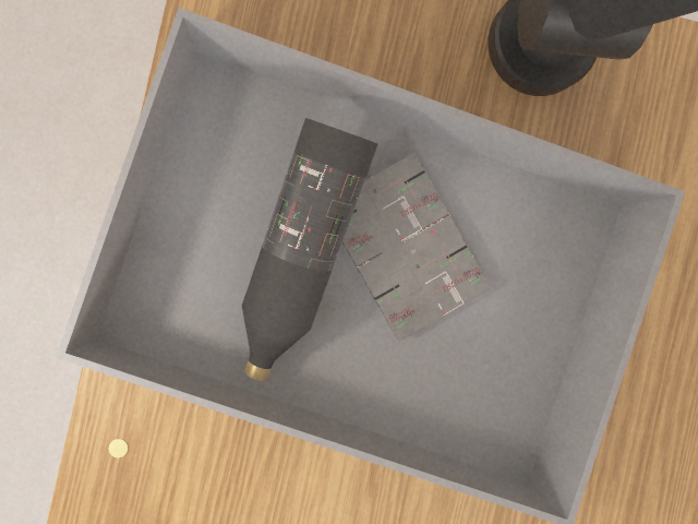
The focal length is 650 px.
Find the distance between the spot at pixel (x=665, y=238) and the camera. approx. 74.8 cm
How much is the distance from the spot at pixel (x=665, y=238) to the bottle located at (x=302, y=240)? approx. 41.0 cm
Work out how far the book located at (x=410, y=249) is from the camera's viewpoint. approx. 82.0 cm
Work out how far the bottle located at (x=302, y=240) is from the camera's viewpoint. approx. 71.5 cm
The spot at pixel (x=319, y=522) to the coin located at (x=118, y=448), how far? approx. 27.2 cm
Camera distance of the coin located at (x=118, y=448)? approx. 79.9 cm
From where this photo was taken, how far away is the spot at pixel (x=244, y=79)? approx. 81.4 cm
please estimate depth for the spot at pixel (x=152, y=222) approx. 80.2 cm
